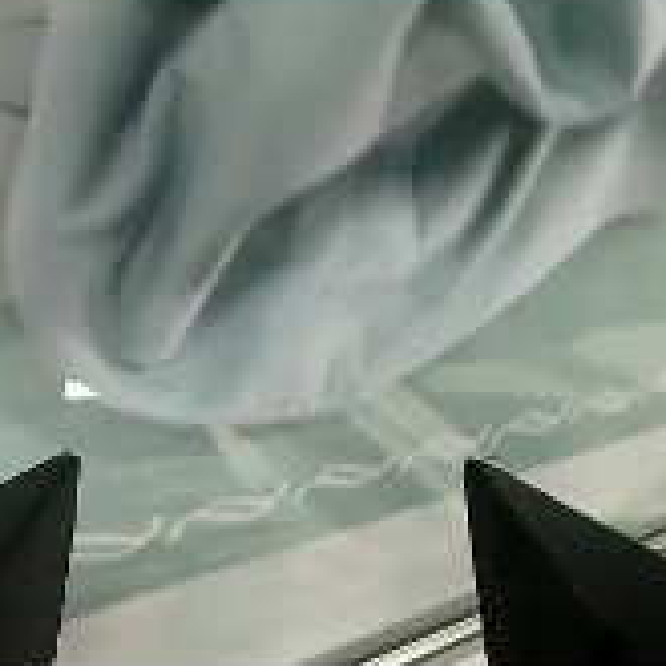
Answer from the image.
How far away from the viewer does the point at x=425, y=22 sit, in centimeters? 20.9 cm
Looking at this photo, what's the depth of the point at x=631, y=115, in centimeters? 26.5 cm
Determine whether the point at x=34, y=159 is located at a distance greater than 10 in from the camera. Nope
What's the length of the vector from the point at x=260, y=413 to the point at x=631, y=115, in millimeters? 129 mm
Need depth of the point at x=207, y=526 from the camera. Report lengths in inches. 9.4 in
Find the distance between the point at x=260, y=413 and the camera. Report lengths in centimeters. 23.2 cm
